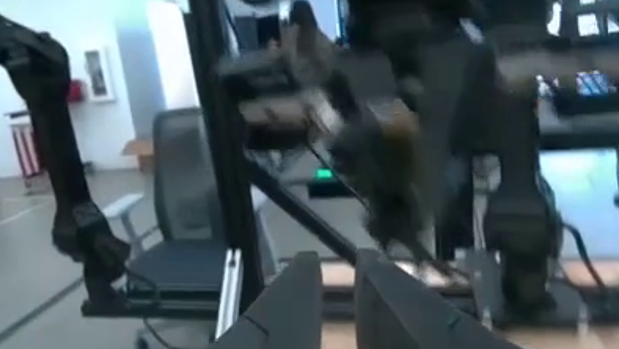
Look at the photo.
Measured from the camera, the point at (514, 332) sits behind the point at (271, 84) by 37.0 cm.
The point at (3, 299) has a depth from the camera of 295.3 cm.
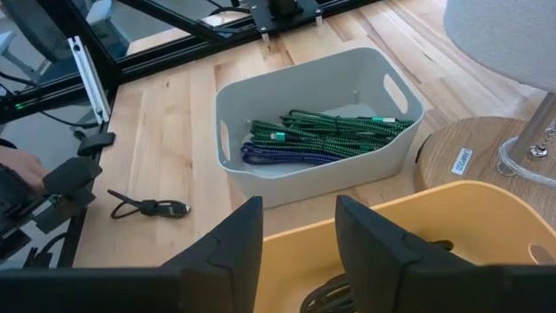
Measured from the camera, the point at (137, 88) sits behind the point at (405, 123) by 26.6 cm.
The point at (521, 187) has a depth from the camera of 24.3 cm.
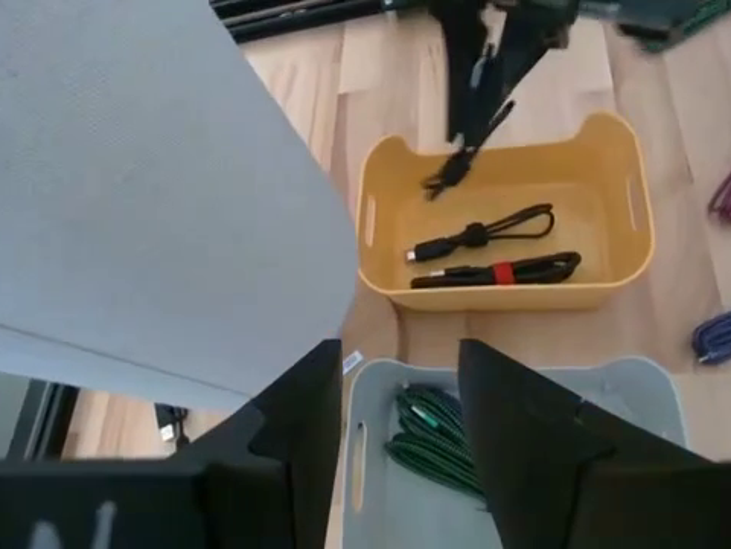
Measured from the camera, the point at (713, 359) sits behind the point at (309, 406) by 27.3 cm.
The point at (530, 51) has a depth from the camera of 26.8 cm.
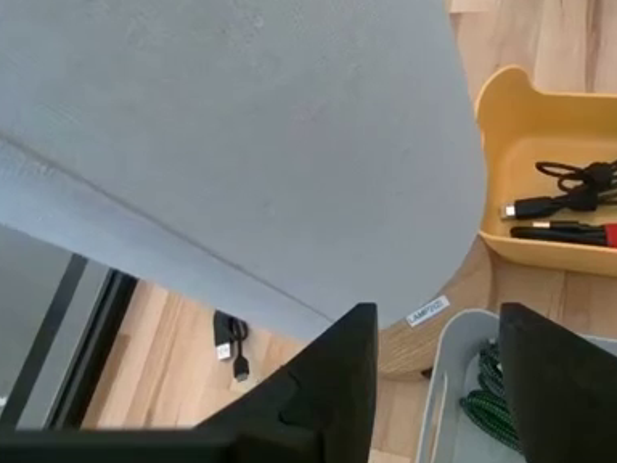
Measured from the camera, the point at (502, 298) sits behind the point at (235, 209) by 25.4 cm.
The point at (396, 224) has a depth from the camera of 17.4 cm.
